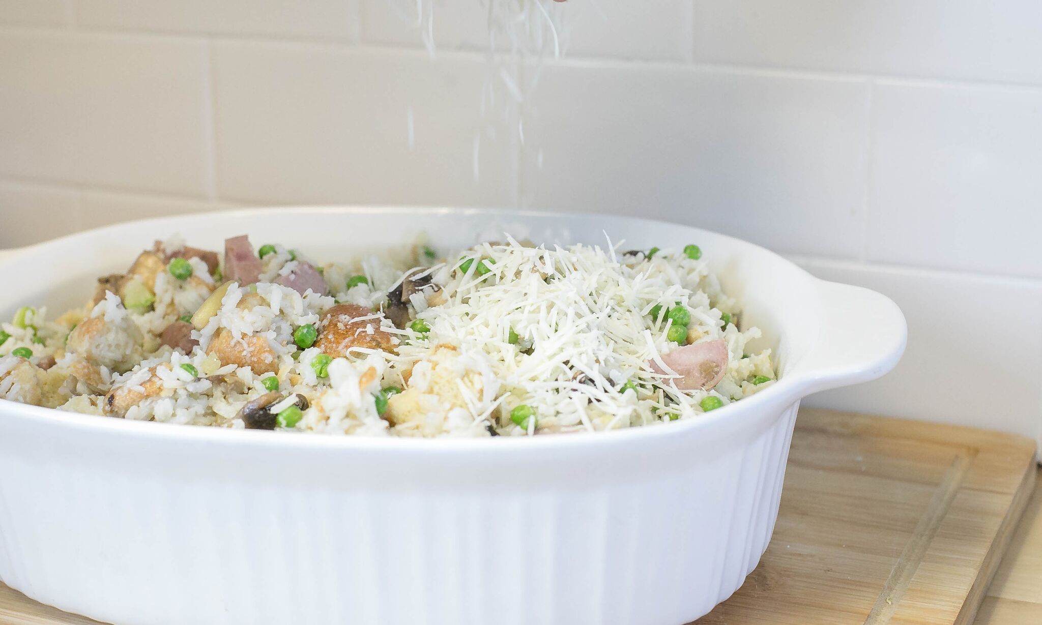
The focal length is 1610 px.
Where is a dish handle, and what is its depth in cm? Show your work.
Location: (852, 338)
Opposite edges: (809, 393), (886, 296)
Size in the image = sqrt((886 - 809)^2 + (393 - 296)^2) = 124 px
Real size: about 4.1 cm
Distance from the camera = focal length * real size / size in the image = 1610 * 4.1 / 124 = 53.2 cm
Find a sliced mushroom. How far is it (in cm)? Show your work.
Location: (404, 296)
Opposite edges: (391, 322), (422, 267)
Size in the image = sqrt((422 - 391)^2 + (322 - 267)^2) = 63 px
Real size: about 2.4 cm
Distance from the camera = focal length * real size / size in the image = 1610 * 2.4 / 63 = 61.3 cm
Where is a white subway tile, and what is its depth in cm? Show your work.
Location: (702, 153)
Opposite edges: (527, 128), (862, 172)
Size in the image = sqrt((862 - 527)^2 + (172 - 128)^2) = 338 px
Real size: about 14.5 cm
Distance from the camera = focal length * real size / size in the image = 1610 * 14.5 / 338 = 69.1 cm
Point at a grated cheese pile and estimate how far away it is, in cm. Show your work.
Location: (576, 334)
Opposite edges: (417, 316), (767, 350)
Size in the image = sqrt((767 - 417)^2 + (350 - 316)^2) = 352 px
Real size: about 12.3 cm
Distance from the camera = focal length * real size / size in the image = 1610 * 12.3 / 352 = 56.3 cm
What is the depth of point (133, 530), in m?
0.50
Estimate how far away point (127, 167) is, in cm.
80.7
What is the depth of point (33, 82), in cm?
81.1
